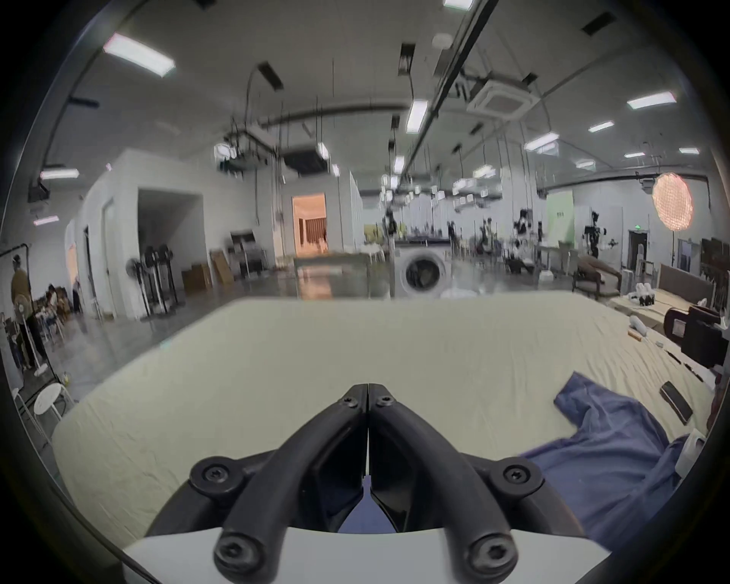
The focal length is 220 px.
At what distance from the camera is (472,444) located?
0.249m

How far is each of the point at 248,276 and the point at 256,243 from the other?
132.3 cm

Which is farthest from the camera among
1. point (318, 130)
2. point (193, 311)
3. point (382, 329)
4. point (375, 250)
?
point (318, 130)

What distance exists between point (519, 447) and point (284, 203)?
7.618m

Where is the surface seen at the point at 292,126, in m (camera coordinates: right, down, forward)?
(-2.565, -5.807, 5.792)

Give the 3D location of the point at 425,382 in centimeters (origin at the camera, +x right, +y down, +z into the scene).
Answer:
(12.5, 18.8, 41.4)

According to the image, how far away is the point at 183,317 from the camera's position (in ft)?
7.957

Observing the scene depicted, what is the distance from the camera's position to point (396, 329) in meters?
0.680

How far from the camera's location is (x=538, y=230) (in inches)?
213.50

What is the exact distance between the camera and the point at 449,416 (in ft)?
1.029

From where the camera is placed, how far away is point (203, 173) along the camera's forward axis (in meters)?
3.792

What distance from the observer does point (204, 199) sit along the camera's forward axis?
13.118 ft

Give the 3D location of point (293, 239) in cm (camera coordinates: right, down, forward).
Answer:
(-241.7, -176.0, 682.2)

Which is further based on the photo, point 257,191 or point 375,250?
point 257,191

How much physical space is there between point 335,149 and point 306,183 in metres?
2.670

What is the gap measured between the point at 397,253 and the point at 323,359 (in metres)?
1.684

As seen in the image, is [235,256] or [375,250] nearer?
[375,250]

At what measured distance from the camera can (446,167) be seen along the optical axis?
7668mm

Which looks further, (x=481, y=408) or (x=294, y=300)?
(x=294, y=300)

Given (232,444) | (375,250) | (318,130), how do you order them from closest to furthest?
(232,444), (375,250), (318,130)

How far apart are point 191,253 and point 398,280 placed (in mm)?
5260

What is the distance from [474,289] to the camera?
321.6 centimetres

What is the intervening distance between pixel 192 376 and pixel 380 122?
881.8cm
